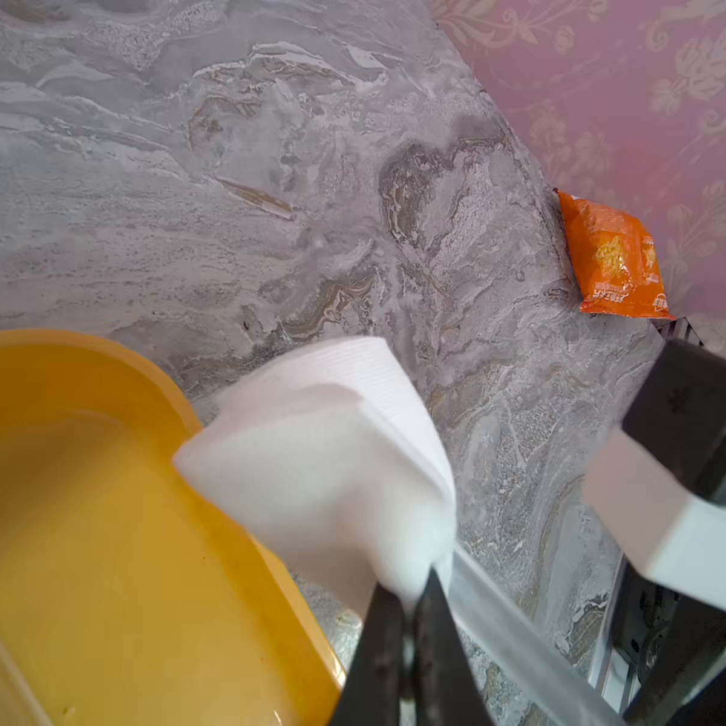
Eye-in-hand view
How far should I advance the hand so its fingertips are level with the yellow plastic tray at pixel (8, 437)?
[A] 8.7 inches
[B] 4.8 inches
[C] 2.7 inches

C

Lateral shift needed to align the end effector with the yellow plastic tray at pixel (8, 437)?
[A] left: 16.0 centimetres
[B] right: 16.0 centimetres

A

